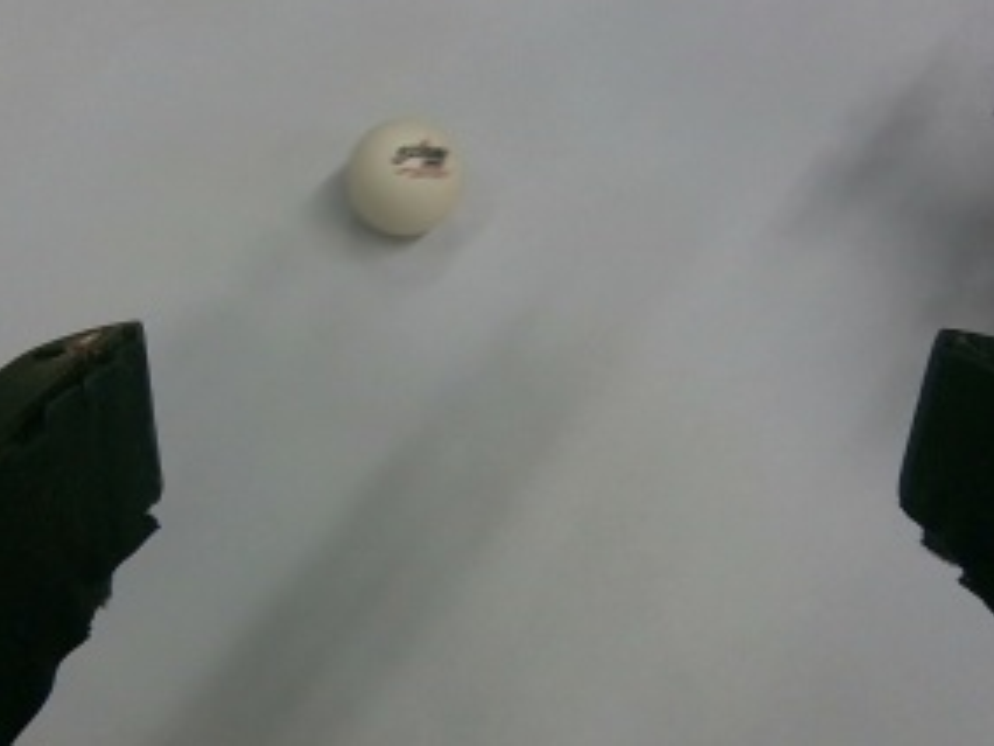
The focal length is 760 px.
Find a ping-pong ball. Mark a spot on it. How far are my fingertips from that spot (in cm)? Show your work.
Where the fingertips would meet: pixel (523, 376), depth ≈ 11.4 cm
Ping-pong ball: pixel (404, 173), depth ≈ 24.9 cm
Forward = object depth − fingertip depth = 24.9 − 11.4 = 13.5 cm
Right of the fingertips ≈ -2.7 cm
Down from the fingertips ≈ -5.7 cm
Total distance = √(forward² + right² + down²) = √(13.5² + (-2.7)² + (-5.7)²) = 14.9 cm
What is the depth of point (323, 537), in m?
0.236
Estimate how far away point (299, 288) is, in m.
0.268
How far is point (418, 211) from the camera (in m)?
0.256
